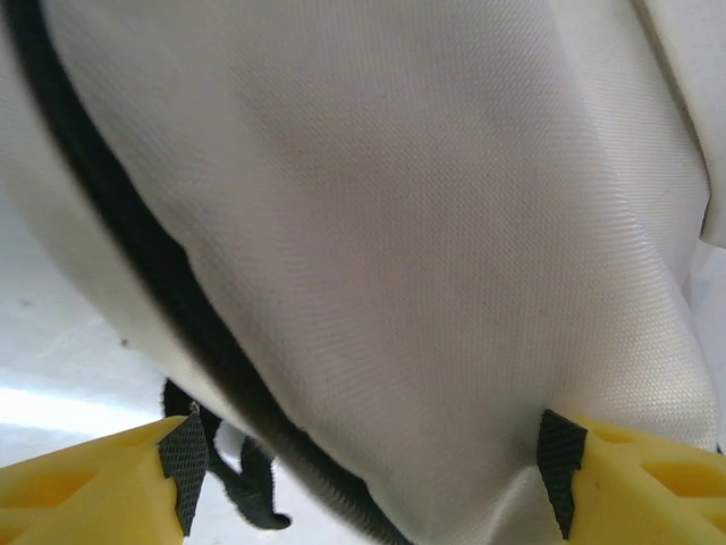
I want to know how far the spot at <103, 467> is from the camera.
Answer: 7.1 centimeters
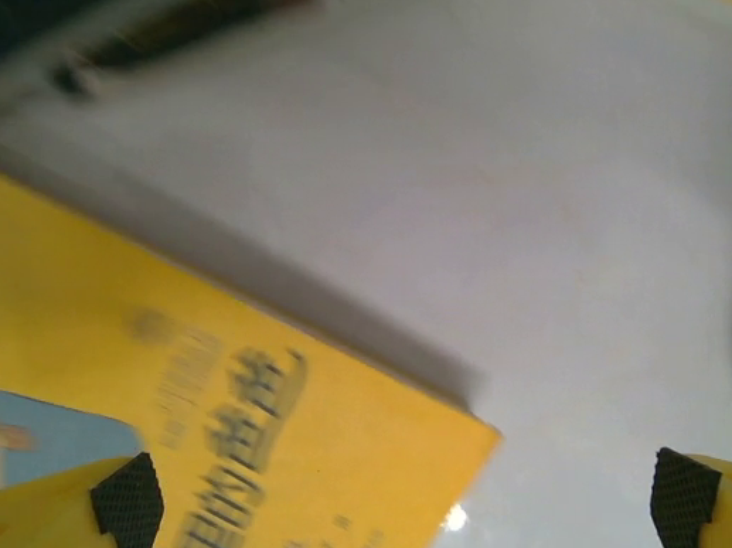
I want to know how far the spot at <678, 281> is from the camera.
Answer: 19.8 centimeters
